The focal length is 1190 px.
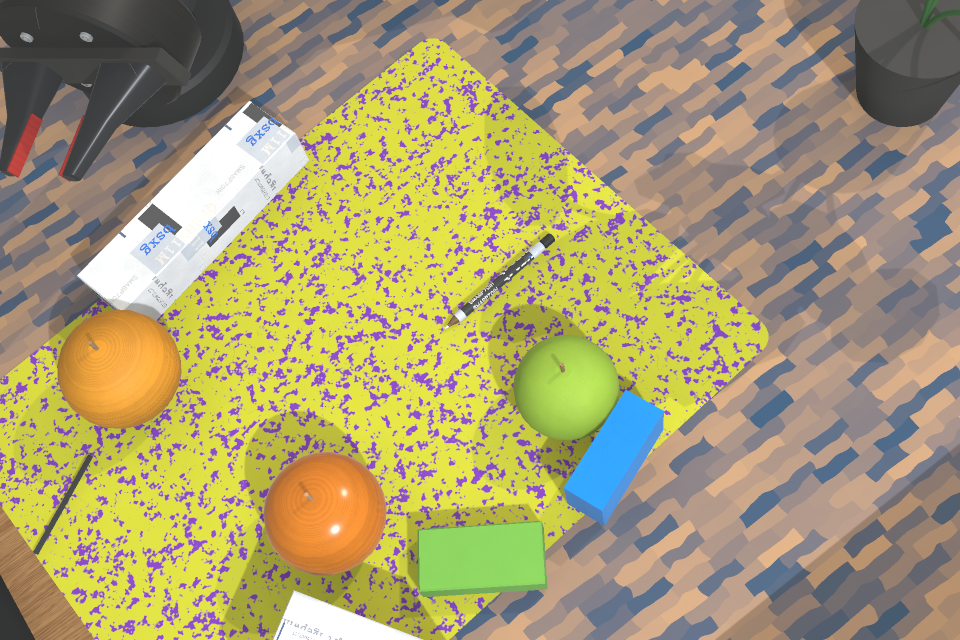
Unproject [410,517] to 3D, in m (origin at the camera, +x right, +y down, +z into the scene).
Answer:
(-0.044, 0.126, 0.759)

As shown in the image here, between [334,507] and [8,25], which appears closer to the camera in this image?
[8,25]

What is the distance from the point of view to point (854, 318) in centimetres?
77.4

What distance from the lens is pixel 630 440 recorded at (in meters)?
0.720

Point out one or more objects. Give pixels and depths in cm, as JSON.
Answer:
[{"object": "pen", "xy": [501, 280], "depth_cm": 80.8}]

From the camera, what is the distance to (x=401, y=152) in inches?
34.14

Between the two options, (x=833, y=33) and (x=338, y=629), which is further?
(x=833, y=33)

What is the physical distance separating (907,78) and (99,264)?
1.800 feet

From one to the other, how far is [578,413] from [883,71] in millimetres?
297

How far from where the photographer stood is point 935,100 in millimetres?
785

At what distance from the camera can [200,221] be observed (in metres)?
0.820

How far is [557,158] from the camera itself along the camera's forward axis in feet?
2.783

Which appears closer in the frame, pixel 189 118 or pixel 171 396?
pixel 171 396

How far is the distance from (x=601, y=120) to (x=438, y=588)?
13.96 inches

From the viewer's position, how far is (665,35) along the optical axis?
87.9cm

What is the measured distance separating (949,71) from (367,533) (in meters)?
0.462

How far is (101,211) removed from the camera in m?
0.882

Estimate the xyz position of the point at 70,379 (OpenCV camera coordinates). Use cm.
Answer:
(-26.0, 3.8, 75.5)
